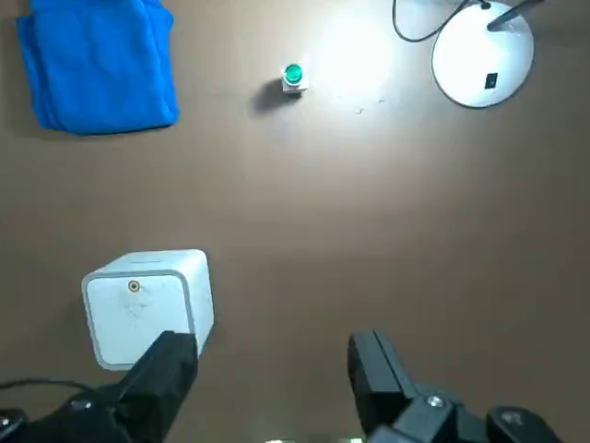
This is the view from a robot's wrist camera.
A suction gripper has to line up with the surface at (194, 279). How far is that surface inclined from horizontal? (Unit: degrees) 90
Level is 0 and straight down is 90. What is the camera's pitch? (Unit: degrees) 78
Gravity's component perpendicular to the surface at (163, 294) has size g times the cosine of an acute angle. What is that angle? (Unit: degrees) 0
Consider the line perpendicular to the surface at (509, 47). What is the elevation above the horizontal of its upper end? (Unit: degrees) 84
